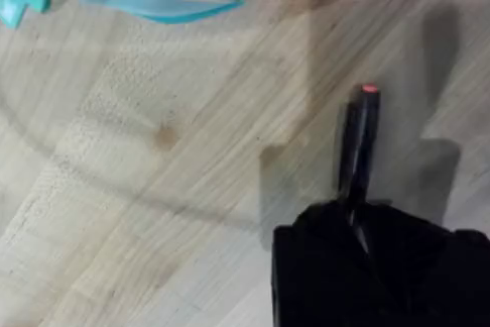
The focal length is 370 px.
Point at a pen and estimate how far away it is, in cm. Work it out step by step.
Pixel: (357, 136)
Edge pixels: (347, 211), (367, 84)
Span in the image = √((367 - 347)² + (211 - 84)²) = 129 px
Real span ≈ 7.0 cm
Depth = focal length · real span / span in the image = 370 · 7.0 / 129 = 20.1 cm
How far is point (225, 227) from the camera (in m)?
0.210
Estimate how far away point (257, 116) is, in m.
0.181
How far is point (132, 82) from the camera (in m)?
0.172
